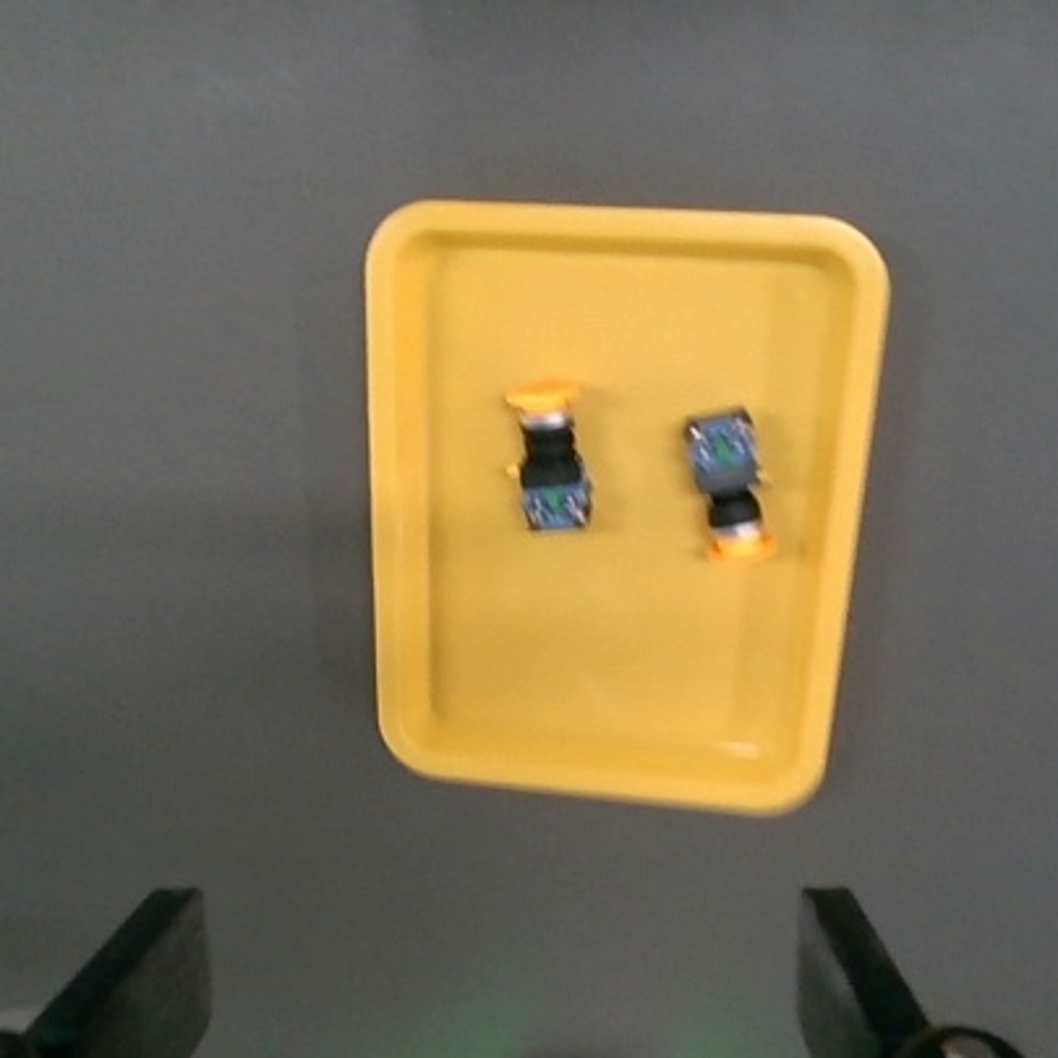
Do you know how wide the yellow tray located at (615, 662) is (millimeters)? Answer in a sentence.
The real width of the yellow tray located at (615, 662) is roughly 265 millimeters.
